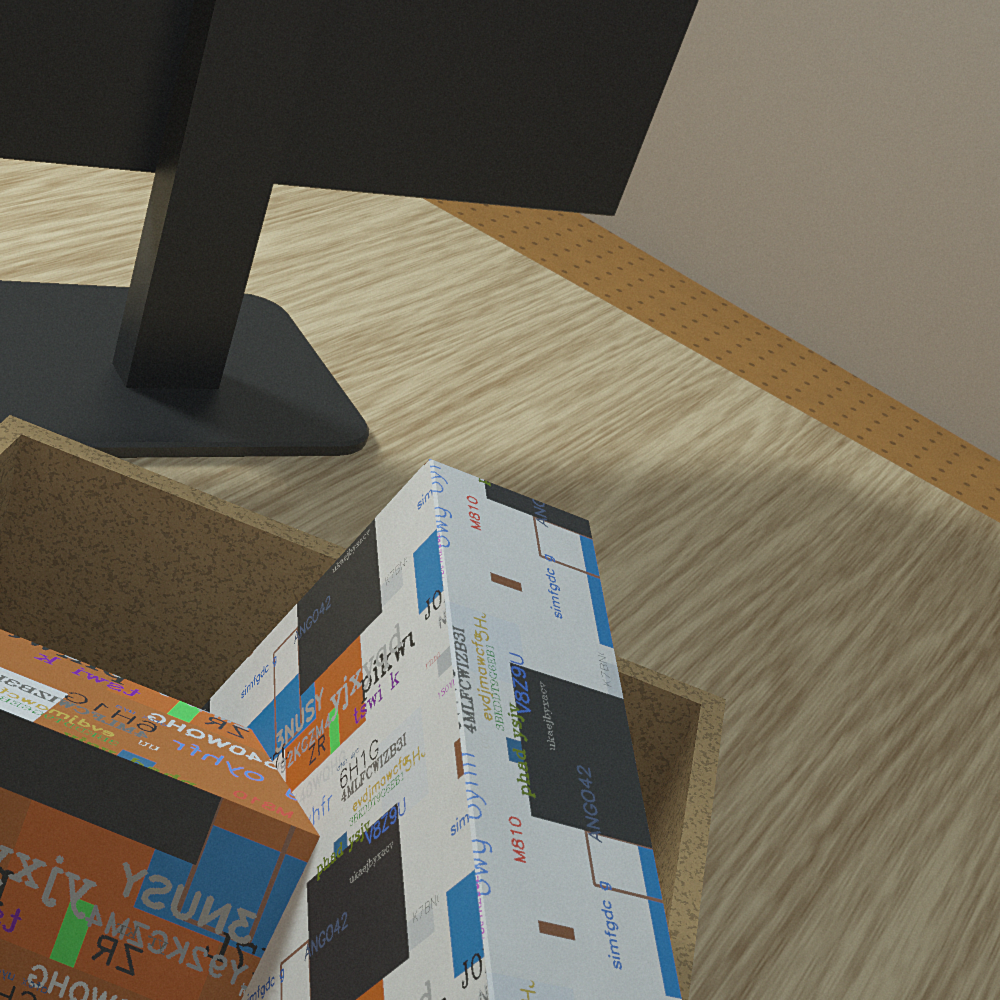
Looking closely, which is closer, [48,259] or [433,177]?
[433,177]

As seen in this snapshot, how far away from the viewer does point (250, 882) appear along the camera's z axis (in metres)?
0.430

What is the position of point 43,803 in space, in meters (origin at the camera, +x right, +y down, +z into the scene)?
(-0.123, 0.082, 0.430)

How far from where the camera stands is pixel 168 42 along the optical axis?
797 millimetres

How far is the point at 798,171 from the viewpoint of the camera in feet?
9.968

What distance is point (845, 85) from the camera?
294.1 centimetres

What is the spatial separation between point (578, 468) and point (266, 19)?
1.113 feet

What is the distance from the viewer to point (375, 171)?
90.1 centimetres

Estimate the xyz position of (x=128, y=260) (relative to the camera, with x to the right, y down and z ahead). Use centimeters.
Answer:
(-23.8, -15.4, 102.4)

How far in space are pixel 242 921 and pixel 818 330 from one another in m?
2.796

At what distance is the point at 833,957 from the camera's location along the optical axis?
2.292 ft

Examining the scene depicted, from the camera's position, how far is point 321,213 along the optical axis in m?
1.184

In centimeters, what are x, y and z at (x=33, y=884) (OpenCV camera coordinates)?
(-12.7, 10.4, 43.4)

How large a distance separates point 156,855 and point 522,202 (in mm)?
610

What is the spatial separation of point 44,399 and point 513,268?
1.526ft

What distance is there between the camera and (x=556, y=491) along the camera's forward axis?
957 mm

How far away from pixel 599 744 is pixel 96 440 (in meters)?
0.486

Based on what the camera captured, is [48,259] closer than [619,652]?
No

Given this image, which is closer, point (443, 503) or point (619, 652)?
point (443, 503)

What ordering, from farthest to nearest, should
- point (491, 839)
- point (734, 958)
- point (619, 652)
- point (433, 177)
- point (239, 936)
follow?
point (433, 177), point (619, 652), point (734, 958), point (239, 936), point (491, 839)

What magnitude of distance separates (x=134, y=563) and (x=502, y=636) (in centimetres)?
26.3

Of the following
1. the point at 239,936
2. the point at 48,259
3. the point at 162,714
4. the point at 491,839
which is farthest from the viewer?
the point at 48,259

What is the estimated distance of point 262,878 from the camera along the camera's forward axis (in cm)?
42.9
